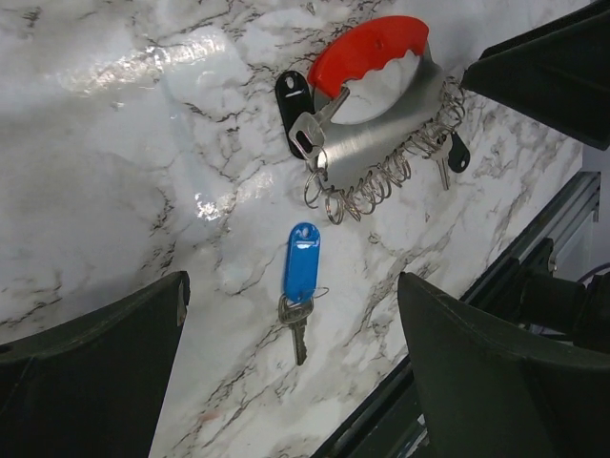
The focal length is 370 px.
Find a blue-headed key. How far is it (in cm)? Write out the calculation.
Position in the image: (299, 274)
Edges: (298, 301), (306, 222)
Span in pixels = √((306 − 298)² + (301 − 222)²) = 79 px
Real span ≈ 4.8 cm
Distance from the camera = focal length × real span ÷ span in pixels = 370 × 4.8 ÷ 79 = 22.5 cm
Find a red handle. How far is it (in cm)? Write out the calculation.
Position in the image: (379, 40)
Edges: (355, 28), (375, 69)
Span in pixels = √((375 − 355)² + (69 − 28)²) = 46 px
Real span ≈ 2.8 cm
Distance from the camera = focal length × real span ÷ span in pixels = 370 × 2.8 ÷ 46 = 22.5 cm
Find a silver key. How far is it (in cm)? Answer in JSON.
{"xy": [308, 124], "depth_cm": 21.2}
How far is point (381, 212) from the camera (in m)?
0.272
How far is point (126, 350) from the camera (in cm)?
9.9
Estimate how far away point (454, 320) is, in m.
0.094
